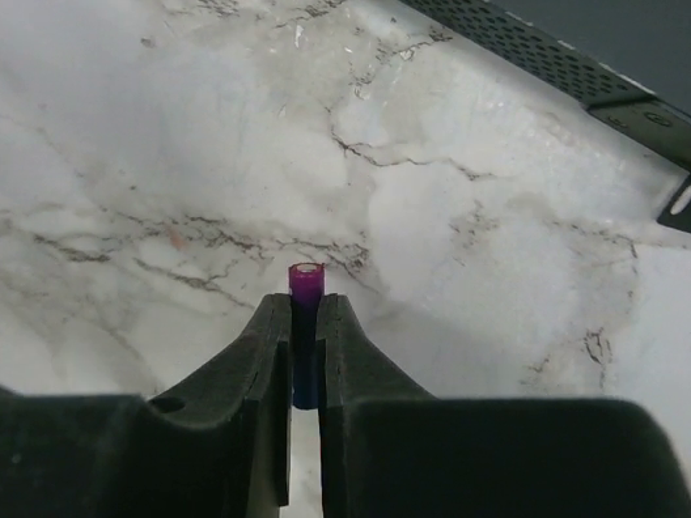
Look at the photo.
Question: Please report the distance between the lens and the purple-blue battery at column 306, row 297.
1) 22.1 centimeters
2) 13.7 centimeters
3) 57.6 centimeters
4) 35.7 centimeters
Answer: 2)

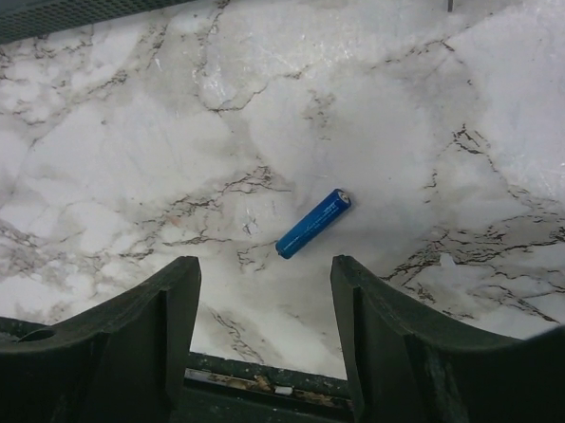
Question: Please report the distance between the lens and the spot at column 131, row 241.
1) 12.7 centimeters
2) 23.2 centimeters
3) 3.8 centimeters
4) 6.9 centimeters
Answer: 2)

